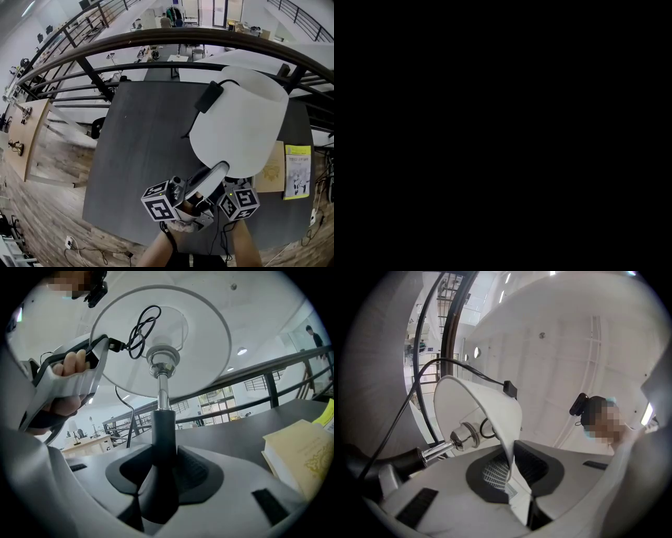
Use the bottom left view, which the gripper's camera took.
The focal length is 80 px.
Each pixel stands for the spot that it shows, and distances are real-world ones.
**Question:** Let me check the distance from the spot at (208, 387) to the spot at (154, 407).
**Answer:** ~526 mm

**Question:** From the camera, how far is the spot at (208, 387)?
**Answer:** Maybe 499 mm.

**Question:** How far off is the spot at (154, 407) from whoever took this picture?
**Answer:** About 789 mm from the camera.

